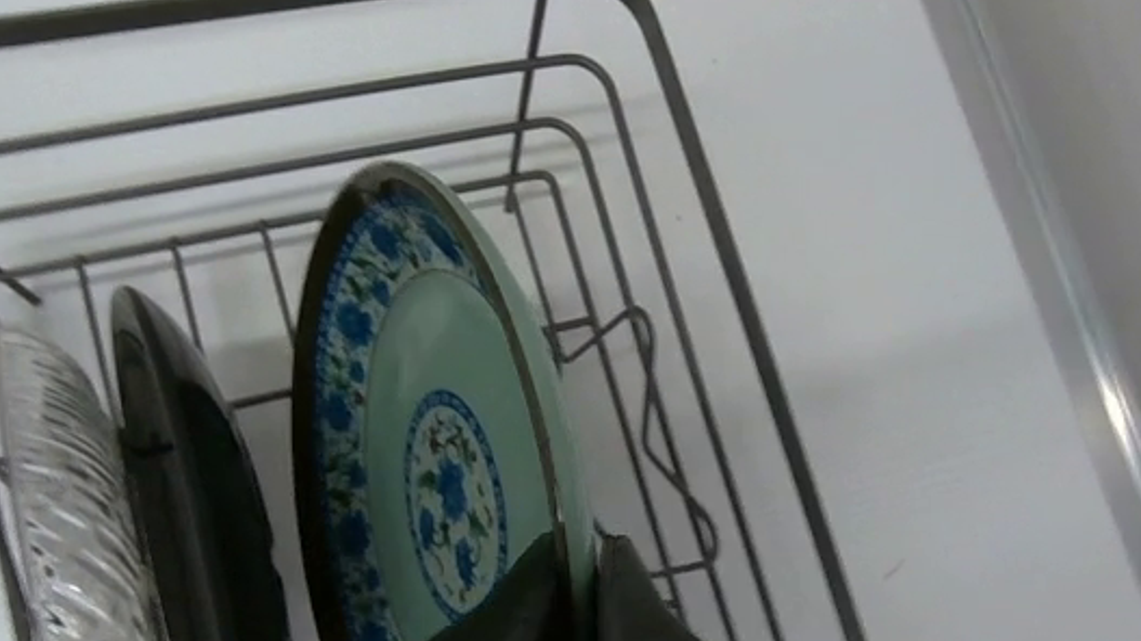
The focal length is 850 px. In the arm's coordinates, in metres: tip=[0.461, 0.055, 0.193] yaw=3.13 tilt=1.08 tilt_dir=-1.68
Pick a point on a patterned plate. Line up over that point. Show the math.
Patterned plate: pixel (427, 382)
Spot straight below the gripper: (583, 555)
Error right in the image ≈ -0.032 m
Error up in the image ≈ 0.044 m
Image right, in the arm's axes = (cos(yaw), sin(yaw)) = (cos(3.13), sin(3.13)) = (-1.000, 0.012)
Image up, in the arm's axes = (-sin(yaw), cos(yaw)) = (-0.012, -1.000)
Move = error right * image right + error up * image up = -0.032 * (-1.000, 0.012) + 0.044 * (-0.012, -1.000) = (0.031, -0.044) m
Goal = tip + move = (0.461, 0.055) + (0.031, -0.044) = (0.492, 0.011) m
Distance to move = sqrt(0.031^2 + (-0.044)^2) = 0.054 m
Already lined up (within 0.02 m)? 0.054 >= 0.02, so no
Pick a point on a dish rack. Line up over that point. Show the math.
Dish rack: pixel (187, 182)
Spot straight below the gripper: (583, 555)
Error right in the image ≈ -0.127 m
Error up in the image ≈ 0.143 m
Image right, in the arm's axes = (cos(yaw), sin(yaw)) = (cos(3.13), sin(3.13)) = (-1.000, 0.012)
Image up, in the arm's axes = (-sin(yaw), cos(yaw)) = (-0.012, -1.000)
Move = error right * image right + error up * image up = -0.127 * (-1.000, 0.012) + 0.143 * (-0.012, -1.000) = (0.125, -0.145) m
Goal = tip + move = (0.461, 0.055) + (0.125, -0.145) = (0.586, -0.090) m
Distance to move = sqrt(0.125^2 + (-0.145)^2) = 0.191 m
Already lined up (within 0.02 m)? 0.191 >= 0.02, so no
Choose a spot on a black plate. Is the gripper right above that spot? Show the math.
Black plate: pixel (200, 505)
Spot straight below the gripper: (583, 555)
Error right in the image ≈ -0.077 m
Error up in the image ≈ 0.012 m
Image right, in the arm's axes = (cos(yaw), sin(yaw)) = (cos(3.13), sin(3.13)) = (-1.000, 0.012)
Image up, in the arm's axes = (-sin(yaw), cos(yaw)) = (-0.012, -1.000)
Move = error right * image right + error up * image up = -0.077 * (-1.000, 0.012) + 0.012 * (-0.012, -1.000) = (0.077, -0.013) m
Goal = tip + move = (0.461, 0.055) + (0.077, -0.013) = (0.538, 0.042) m
Distance to move = sqrt(0.077^2 + (-0.013)^2) = 0.078 m
Lined up (within 0.02 m)? 0.078 >= 0.02, so no
